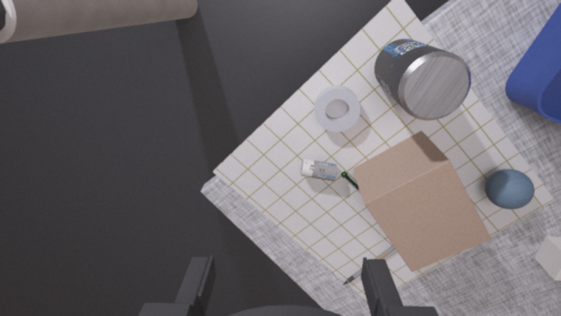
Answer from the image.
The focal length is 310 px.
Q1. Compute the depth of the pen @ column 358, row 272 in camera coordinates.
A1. Roughly 55.9 centimeters.

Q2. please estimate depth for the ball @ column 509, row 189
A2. Roughly 41.9 centimeters.

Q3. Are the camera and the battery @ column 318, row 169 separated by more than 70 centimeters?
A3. No.

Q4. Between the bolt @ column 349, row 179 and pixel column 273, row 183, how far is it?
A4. Roughly 11.7 centimeters.

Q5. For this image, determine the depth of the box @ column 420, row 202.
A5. Roughly 38.3 centimeters.

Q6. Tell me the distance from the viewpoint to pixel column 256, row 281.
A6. Roughly 162.9 centimeters.

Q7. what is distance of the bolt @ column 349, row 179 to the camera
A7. Roughly 47.5 centimeters.

